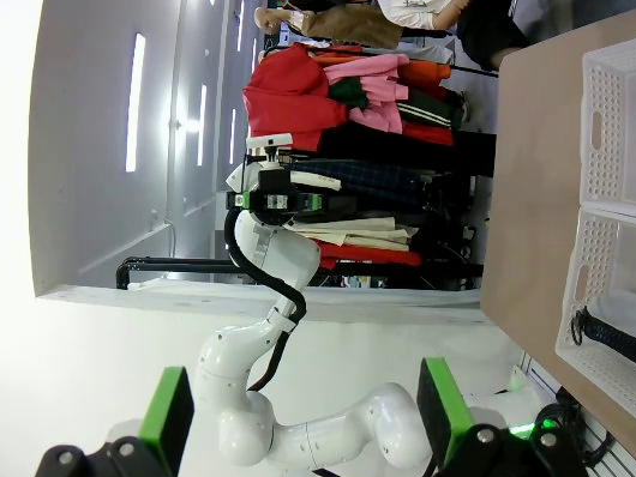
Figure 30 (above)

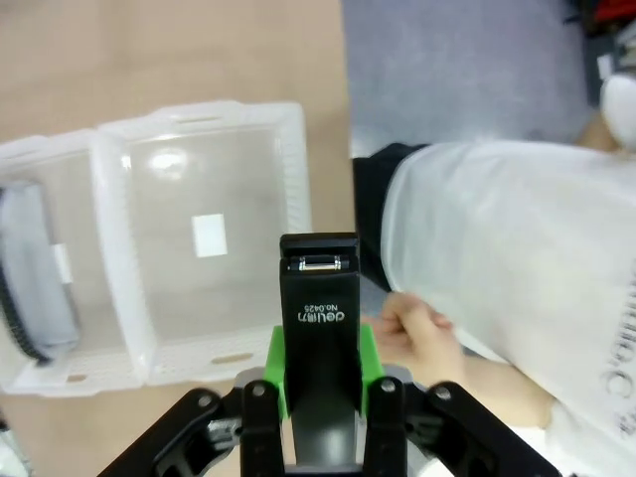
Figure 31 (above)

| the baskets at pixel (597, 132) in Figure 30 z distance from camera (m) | 0.50 |
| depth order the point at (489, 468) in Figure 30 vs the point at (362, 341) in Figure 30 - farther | point at (362, 341) in Figure 30 |
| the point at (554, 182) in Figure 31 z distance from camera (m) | 0.34 |
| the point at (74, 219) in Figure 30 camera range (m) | 2.17 |
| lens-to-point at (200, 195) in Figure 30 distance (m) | 5.03 |
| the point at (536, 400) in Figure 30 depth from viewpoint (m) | 0.86 |
